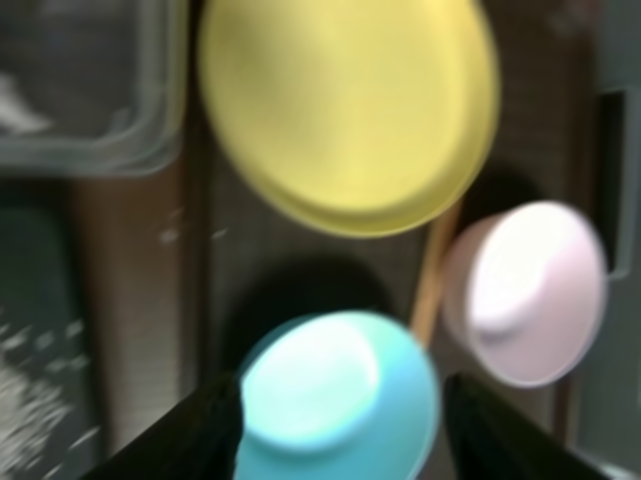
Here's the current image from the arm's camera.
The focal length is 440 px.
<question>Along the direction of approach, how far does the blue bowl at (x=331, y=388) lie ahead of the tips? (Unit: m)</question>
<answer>0.129 m</answer>
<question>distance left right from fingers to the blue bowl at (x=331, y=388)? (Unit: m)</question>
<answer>Left: 0.006 m</answer>
